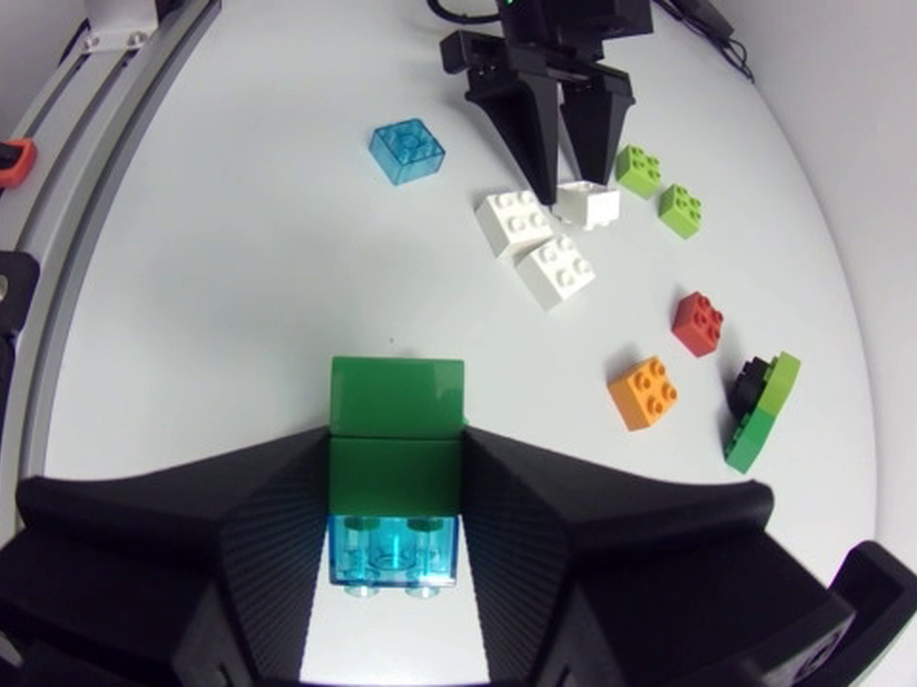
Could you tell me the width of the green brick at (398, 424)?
2 centimeters
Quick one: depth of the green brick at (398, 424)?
10 centimeters
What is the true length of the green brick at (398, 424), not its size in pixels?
3 centimeters
